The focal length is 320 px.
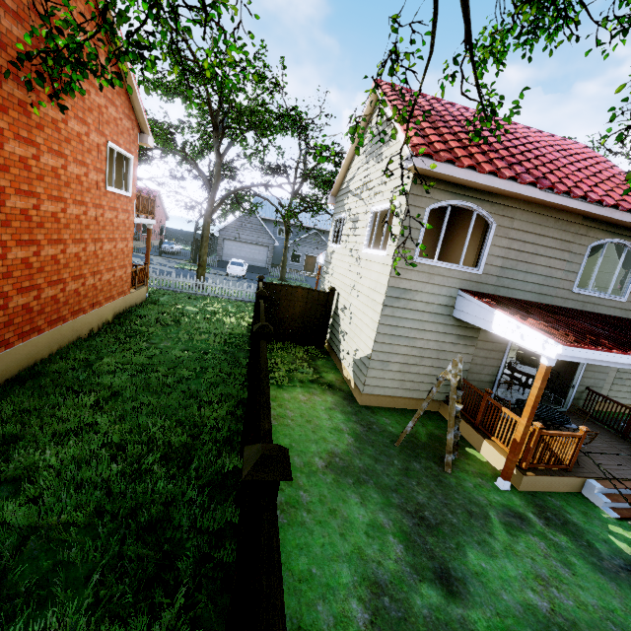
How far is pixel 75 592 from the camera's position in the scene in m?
3.38

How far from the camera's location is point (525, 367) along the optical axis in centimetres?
1170

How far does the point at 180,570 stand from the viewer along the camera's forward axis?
3707mm

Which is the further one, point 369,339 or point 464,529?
point 369,339

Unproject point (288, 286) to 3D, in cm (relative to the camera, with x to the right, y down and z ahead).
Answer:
(-103, -111, 1203)

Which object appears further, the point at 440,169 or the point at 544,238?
the point at 544,238

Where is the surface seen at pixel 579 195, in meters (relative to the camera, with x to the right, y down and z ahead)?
(6.45, -2.93, 7.72)

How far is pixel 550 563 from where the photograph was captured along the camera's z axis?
15.9 ft

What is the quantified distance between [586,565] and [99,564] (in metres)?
6.93

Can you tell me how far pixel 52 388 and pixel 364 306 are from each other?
782 centimetres

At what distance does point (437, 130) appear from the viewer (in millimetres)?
8344

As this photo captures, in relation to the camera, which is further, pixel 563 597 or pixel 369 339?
pixel 369 339

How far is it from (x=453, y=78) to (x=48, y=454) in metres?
10.6

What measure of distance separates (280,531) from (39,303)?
7.39 m

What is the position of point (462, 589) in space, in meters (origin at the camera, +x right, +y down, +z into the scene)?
(1.96, 3.63, 4.19)

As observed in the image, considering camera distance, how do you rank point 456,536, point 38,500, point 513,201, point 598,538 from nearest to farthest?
point 38,500, point 456,536, point 598,538, point 513,201

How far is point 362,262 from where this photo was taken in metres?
10.1

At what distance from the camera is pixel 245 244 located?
114ft

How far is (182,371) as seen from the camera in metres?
8.51

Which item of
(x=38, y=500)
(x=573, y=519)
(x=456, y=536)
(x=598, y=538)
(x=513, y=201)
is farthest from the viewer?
(x=513, y=201)

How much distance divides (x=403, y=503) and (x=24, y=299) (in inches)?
344

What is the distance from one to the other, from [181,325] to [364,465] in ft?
30.5

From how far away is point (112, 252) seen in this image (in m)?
10.7
